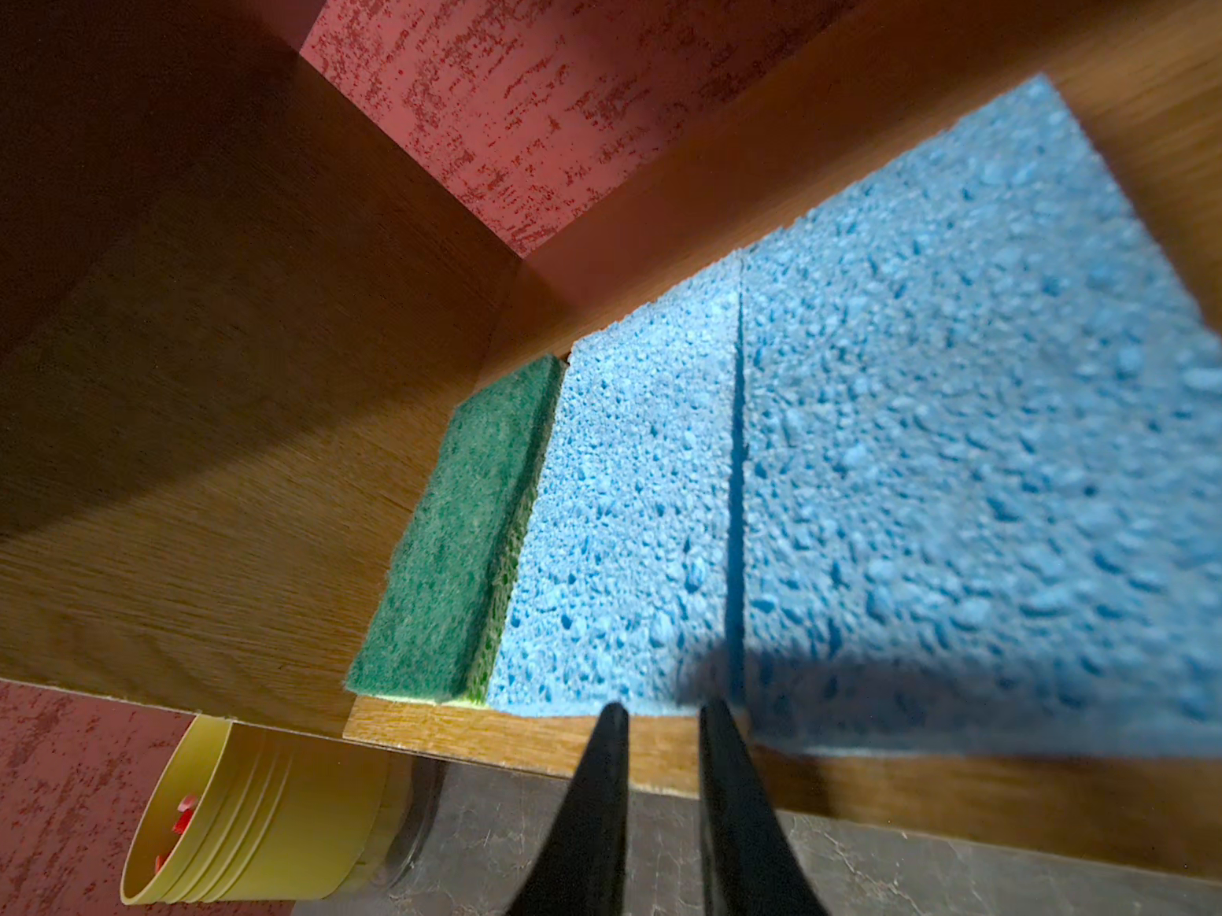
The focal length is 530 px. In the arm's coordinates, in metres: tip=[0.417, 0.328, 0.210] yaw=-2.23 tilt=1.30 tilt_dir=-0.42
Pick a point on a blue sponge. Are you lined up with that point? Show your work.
Blue sponge: at (1054, 559)
Spot straight below the gripper: (983, 844)
Error right in the picture ≈ 0.068 m
Error up in the picture ≈ 0.011 m
Picture right, in the arm's axes = (cos(yaw), sin(yaw)) = (cos(-2.23), sin(-2.23)) = (-0.612, -0.790)
Picture up, in the arm's axes = (-sin(yaw), cos(yaw)) = (0.790, -0.612)
Move = error right × picture right + error up × picture up = 0.068 × (-0.612, -0.790) + 0.011 × (0.790, -0.612) = (-0.033, -0.060) m
Target = tip + move = (0.417, 0.328) + (-0.033, -0.060) = (0.384, 0.268) m
Distance to move = √((-0.033)² + (-0.060)²) = 0.068 m
Lined up (within 0.02 m)? 0.068 ≥ 0.02, so no
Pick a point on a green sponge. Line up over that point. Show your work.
Green sponge: at (425, 658)
Spot straight below the gripper: (983, 844)
Error right in the picture ≈ -0.090 m
Error up in the picture ≈ 0.036 m
Picture right, in the arm's axes = (cos(yaw), sin(yaw)) = (cos(-2.23), sin(-2.23)) = (-0.612, -0.790)
Picture up, in the arm's axes = (-sin(yaw), cos(yaw)) = (0.790, -0.612)
Move = error right × picture right + error up × picture up = -0.090 × (-0.612, -0.790) + 0.036 × (0.790, -0.612) = (0.084, 0.049) m
Target = tip + move = (0.417, 0.328) + (0.084, 0.049) = (0.501, 0.377) m
Distance to move = √(0.084² + 0.049²) = 0.097 m
Lined up before the move (within 0.02 m)? 0.097 ≥ 0.02, so no
